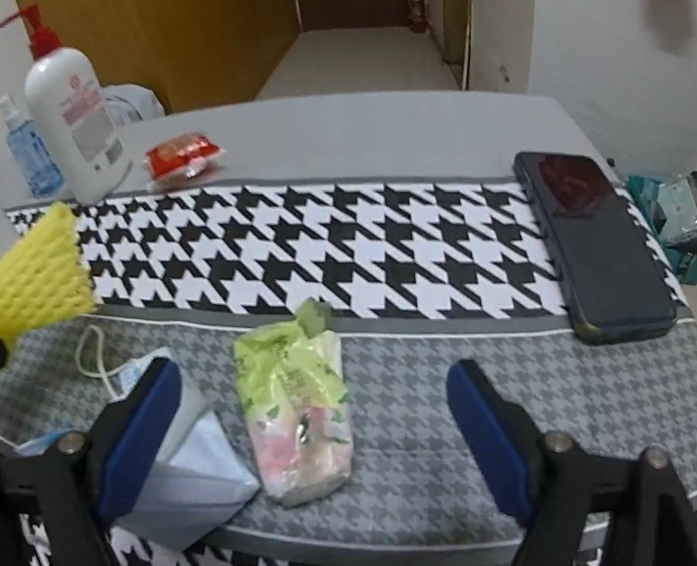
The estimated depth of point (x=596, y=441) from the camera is 15 cm.
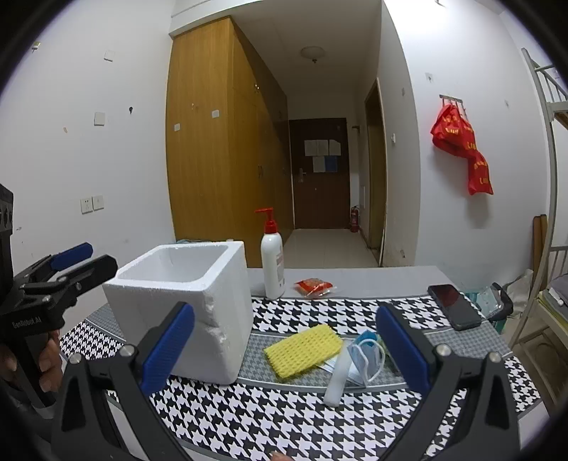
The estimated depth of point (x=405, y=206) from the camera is 145 cm.
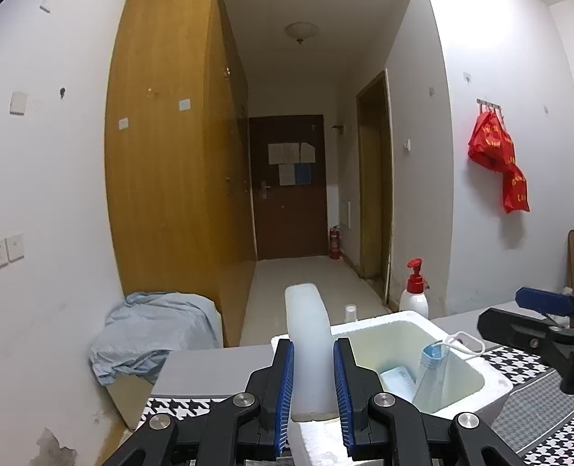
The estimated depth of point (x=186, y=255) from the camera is 139 cm.
